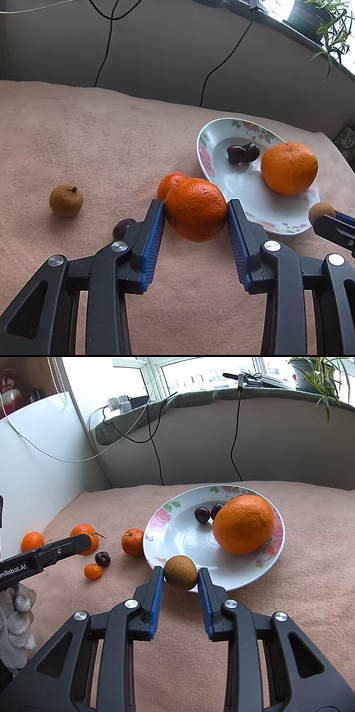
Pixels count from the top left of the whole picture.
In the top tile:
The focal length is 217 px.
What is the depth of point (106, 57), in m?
0.381
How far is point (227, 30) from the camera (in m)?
0.403
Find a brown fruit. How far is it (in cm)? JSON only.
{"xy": [66, 201], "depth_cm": 14.6}
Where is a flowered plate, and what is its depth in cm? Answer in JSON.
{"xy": [237, 185], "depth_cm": 25.5}
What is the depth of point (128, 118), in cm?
27.5
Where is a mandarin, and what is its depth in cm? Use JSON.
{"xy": [196, 215], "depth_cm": 10.7}
